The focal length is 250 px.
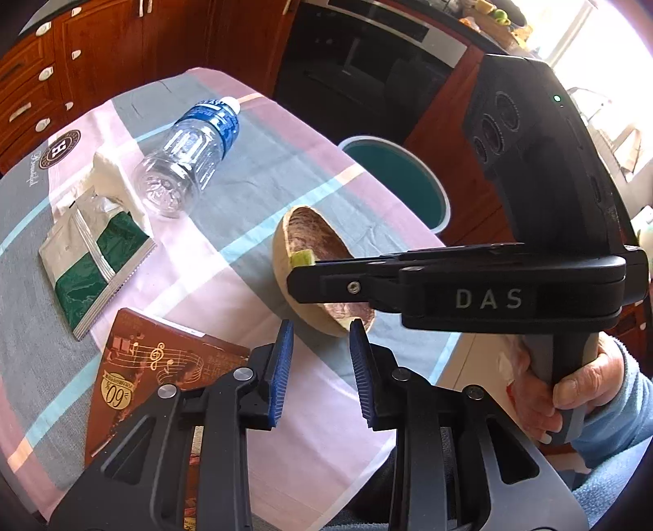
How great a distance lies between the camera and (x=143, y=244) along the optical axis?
6.36 inches

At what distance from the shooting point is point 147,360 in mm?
124

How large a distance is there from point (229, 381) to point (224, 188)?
0.654 feet

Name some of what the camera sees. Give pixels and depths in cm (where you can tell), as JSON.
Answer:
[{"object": "shell", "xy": [310, 249]}, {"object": "brown chocolate box", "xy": [151, 368], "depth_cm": 12.3}, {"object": "teal trash bin", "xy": [400, 184], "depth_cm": 50.5}]

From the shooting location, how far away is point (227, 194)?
0.223m

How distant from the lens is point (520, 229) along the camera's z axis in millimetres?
91

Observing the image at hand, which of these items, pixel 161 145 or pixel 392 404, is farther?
pixel 161 145

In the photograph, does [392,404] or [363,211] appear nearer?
[392,404]

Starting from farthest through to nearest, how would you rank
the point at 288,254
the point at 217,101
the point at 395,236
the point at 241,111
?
the point at 241,111 → the point at 395,236 → the point at 217,101 → the point at 288,254

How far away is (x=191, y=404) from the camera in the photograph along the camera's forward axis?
6.5 cm

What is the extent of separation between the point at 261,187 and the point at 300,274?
15.0cm

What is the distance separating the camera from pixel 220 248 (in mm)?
198

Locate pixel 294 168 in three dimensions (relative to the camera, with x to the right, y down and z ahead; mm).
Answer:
(-27, -108, 264)

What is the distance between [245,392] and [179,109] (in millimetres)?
368

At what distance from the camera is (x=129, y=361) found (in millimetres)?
119

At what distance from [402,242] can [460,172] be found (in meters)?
0.576

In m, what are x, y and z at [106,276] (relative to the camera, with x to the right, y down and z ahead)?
(-0.166, 0.008, 0.144)

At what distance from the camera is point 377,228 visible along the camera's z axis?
10.20 inches
